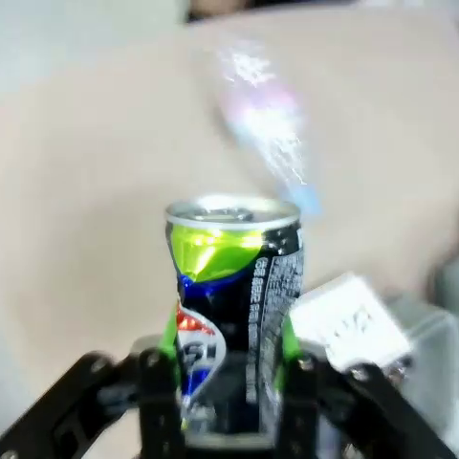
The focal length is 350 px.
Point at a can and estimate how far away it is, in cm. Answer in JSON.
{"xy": [236, 246], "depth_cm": 11.0}
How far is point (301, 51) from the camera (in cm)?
31.7
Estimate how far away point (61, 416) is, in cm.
8.5
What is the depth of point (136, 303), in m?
0.325
